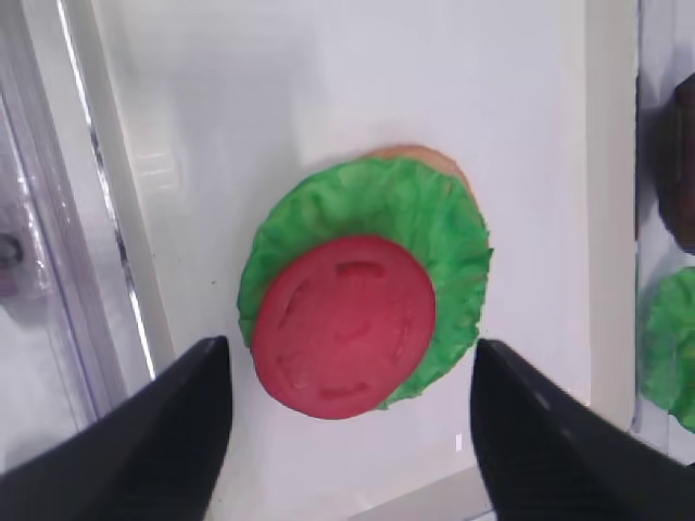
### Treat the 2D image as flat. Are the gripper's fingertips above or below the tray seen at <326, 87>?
below

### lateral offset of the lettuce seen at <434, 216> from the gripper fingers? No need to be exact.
right by 0.04 m

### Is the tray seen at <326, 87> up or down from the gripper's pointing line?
up

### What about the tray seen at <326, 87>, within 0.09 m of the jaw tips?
no

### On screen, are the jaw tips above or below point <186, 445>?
above

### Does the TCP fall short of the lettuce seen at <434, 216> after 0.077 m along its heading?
yes

